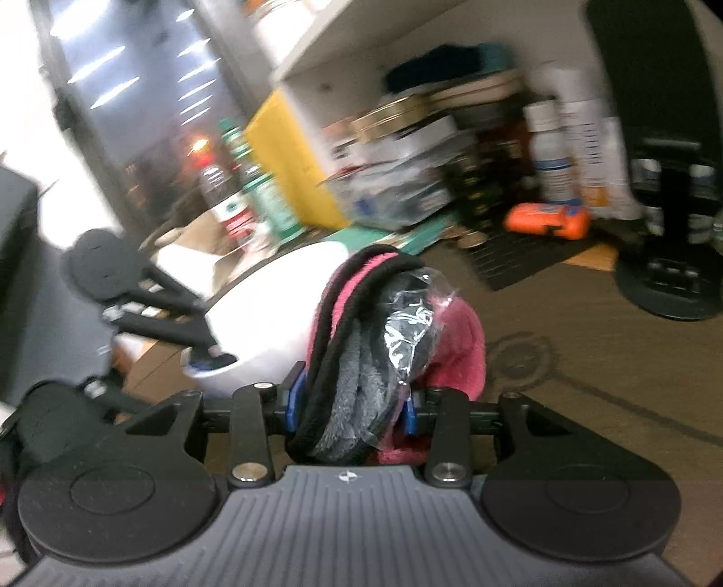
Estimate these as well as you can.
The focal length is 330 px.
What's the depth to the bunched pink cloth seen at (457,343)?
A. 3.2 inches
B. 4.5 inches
B

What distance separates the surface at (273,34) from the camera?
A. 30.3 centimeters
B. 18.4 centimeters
A

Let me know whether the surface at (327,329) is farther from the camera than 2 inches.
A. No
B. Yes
B

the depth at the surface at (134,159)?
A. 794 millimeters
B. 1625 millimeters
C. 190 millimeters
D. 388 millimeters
A

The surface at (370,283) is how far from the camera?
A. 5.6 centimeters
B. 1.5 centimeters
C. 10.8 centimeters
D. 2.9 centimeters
C

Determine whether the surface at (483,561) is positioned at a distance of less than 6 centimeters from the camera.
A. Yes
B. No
A

